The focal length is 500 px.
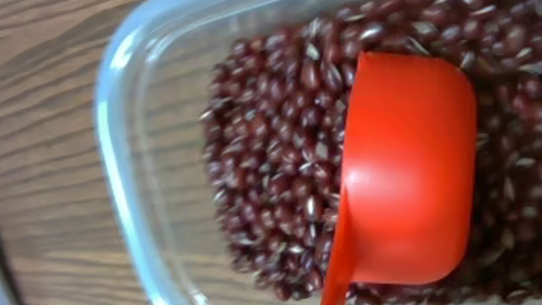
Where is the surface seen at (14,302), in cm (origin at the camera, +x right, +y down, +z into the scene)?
(-15.7, 9.4, 32.5)

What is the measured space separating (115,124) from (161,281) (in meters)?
0.050

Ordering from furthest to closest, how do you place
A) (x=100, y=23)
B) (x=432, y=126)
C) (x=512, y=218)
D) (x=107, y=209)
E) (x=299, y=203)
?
(x=107, y=209) > (x=100, y=23) > (x=299, y=203) > (x=512, y=218) > (x=432, y=126)

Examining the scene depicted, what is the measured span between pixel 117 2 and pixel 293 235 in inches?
5.56

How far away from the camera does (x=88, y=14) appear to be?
0.247 m

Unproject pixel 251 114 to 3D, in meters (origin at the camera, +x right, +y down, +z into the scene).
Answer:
(-0.005, -0.012, 0.163)

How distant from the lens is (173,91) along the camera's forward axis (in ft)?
0.760

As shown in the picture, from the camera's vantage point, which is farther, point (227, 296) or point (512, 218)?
point (227, 296)

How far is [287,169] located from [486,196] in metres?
0.062

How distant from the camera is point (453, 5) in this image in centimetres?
13.3

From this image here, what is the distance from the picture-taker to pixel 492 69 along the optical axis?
0.433 feet

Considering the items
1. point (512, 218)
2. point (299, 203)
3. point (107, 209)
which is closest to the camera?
point (512, 218)

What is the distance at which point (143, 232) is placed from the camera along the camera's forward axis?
160 millimetres

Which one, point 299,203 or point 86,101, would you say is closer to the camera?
point 299,203

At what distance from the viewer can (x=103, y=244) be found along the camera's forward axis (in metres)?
0.280

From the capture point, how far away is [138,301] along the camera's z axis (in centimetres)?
27.8

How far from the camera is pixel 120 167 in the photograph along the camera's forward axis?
0.157 m

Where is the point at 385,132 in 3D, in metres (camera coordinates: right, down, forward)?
(0.026, -0.005, 0.111)

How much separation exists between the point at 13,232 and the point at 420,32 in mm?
274

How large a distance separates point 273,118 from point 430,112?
0.192ft

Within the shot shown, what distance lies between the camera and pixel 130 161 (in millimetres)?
157

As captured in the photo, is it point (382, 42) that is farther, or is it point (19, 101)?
point (19, 101)

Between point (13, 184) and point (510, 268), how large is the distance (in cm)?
27.2
